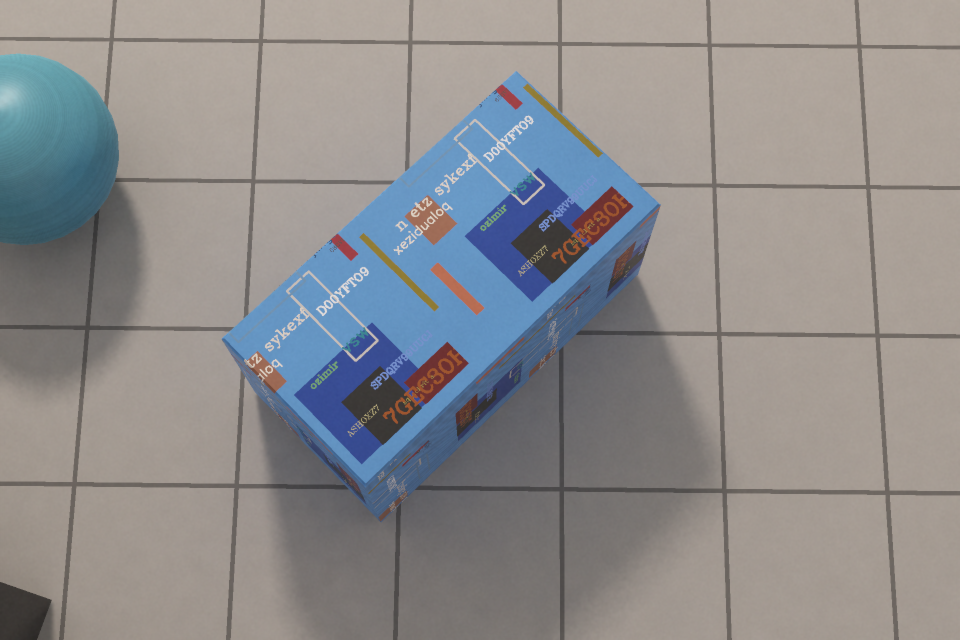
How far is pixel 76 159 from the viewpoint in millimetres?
514

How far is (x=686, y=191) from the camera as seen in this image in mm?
566

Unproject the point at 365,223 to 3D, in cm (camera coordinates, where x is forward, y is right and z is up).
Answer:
(48.3, -3.6, 3.1)

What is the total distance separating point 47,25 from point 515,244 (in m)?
0.224

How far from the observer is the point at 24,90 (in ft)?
1.667

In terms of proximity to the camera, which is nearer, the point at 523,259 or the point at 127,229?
the point at 523,259

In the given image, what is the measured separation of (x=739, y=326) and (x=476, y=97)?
131mm

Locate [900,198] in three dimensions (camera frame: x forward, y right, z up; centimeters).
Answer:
(56.6, 15.6, 4.5)

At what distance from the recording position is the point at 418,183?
48.7 centimetres

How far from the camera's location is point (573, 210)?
484 mm

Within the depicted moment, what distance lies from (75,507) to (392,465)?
13.5 centimetres

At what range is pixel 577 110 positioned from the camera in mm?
575

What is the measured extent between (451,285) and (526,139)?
0.055 m

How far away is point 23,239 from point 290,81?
118mm

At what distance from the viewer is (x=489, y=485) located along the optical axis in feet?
1.760

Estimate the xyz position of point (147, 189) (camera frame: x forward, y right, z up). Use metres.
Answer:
(0.567, -0.124, 0.049)

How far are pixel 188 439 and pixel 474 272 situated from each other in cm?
13.2

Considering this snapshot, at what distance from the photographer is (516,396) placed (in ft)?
1.789

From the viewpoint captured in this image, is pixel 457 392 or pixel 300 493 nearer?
pixel 457 392

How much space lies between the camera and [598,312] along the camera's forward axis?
55.3 centimetres
